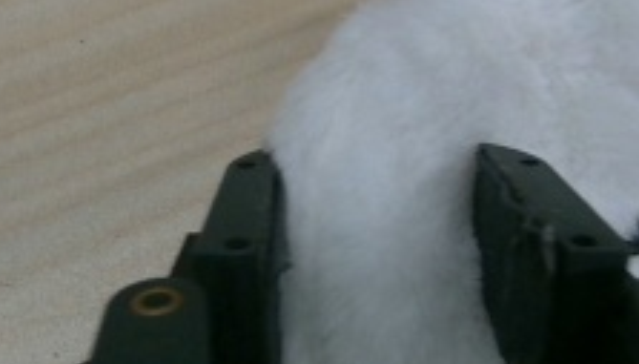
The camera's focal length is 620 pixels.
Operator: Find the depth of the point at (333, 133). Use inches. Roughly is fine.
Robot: The camera is 4 inches from the point at (333, 133).
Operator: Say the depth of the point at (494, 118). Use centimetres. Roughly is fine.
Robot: About 11 centimetres.
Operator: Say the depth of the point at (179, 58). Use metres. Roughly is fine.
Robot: It's 0.12 metres away.
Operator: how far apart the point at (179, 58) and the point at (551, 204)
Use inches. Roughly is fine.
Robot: Around 3 inches, point to point.
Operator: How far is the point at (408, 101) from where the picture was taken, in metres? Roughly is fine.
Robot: The camera is 0.11 metres from the point at (408, 101).
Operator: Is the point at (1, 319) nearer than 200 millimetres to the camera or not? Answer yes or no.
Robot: yes
